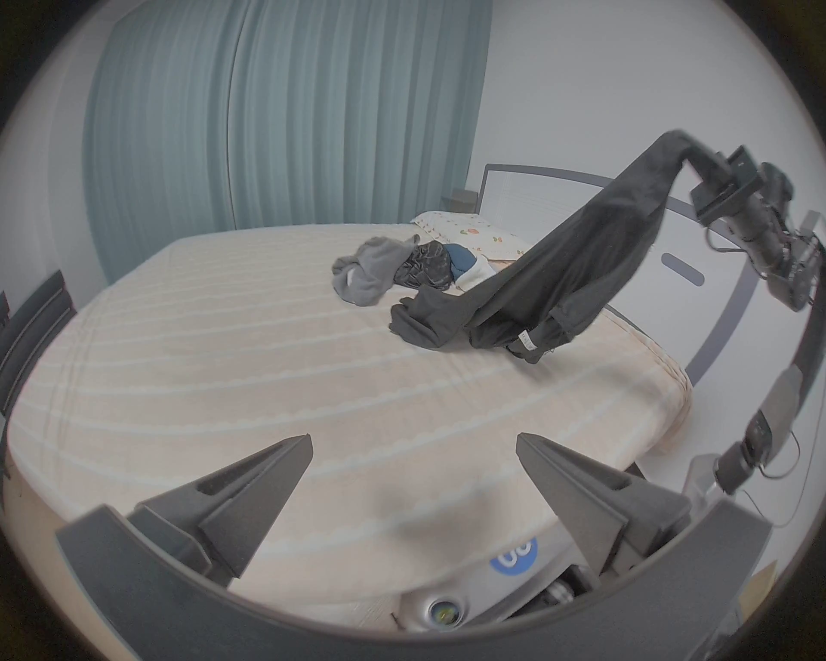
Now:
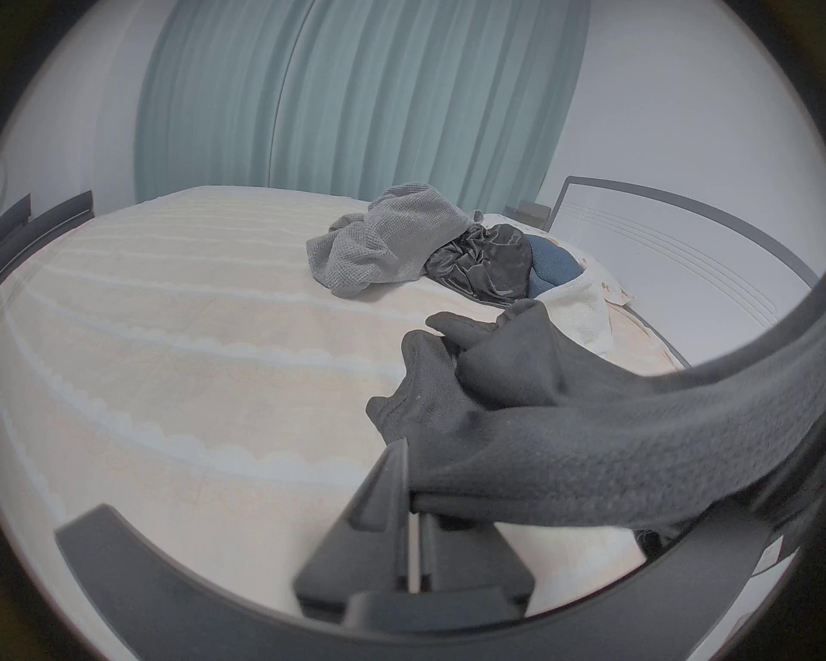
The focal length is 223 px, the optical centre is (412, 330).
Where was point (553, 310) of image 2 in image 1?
[464, 285]
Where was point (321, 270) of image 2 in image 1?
[346, 295]
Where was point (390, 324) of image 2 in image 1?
[388, 312]
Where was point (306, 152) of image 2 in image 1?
[261, 189]
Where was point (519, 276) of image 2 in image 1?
[445, 271]
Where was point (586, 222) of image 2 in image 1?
[505, 202]
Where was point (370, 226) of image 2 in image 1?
[366, 270]
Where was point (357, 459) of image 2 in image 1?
[395, 351]
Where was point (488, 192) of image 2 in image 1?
[423, 190]
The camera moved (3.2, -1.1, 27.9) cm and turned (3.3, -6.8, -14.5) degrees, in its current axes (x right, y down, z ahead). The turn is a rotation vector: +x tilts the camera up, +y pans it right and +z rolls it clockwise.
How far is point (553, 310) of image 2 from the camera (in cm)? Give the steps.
Same point in image 1: (464, 285)
Lens distortion: too large to triangulate
Estimated depth ≈ 28.4 cm
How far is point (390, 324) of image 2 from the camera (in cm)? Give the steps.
Same point in image 1: (388, 312)
Lens distortion: small
Without the rotation = (388, 312) rotated by (-3.3, 6.8, 14.5) degrees = (418, 323)
Disparity in x = 418 − 390 = 28 px
Pixels from centre = 418 − 412 = 6 px
Depth = (focal length × move right − pixels from centre × move ahead) ÷ disparity = (223 × 3.2 − 6 × 27.9) ÷ 28 = (713.6 − 167.4) ÷ 28 = 546.2 ÷ 28 = 19.5 cm
